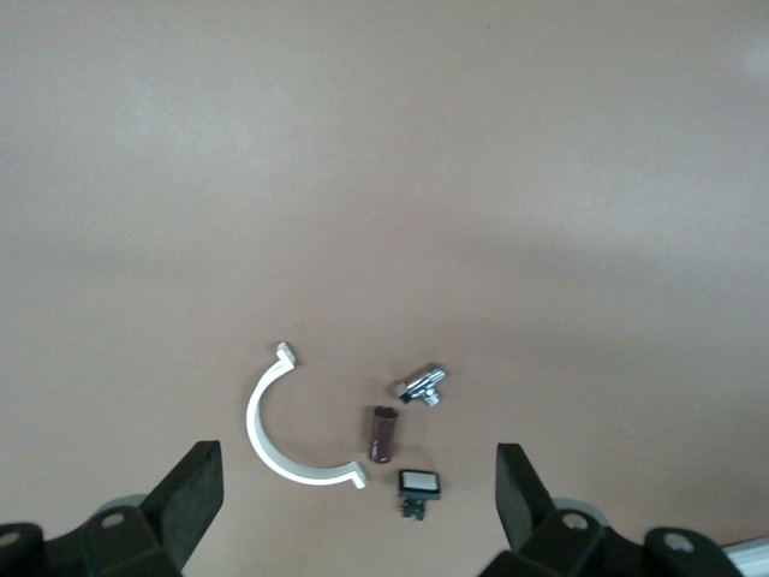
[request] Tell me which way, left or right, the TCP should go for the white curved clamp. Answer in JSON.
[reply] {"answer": "left"}
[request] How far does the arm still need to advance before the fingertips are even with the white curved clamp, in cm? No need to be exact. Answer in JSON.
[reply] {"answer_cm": 38}
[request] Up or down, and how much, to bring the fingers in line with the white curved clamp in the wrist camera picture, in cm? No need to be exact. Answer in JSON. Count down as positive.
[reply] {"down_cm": 19}
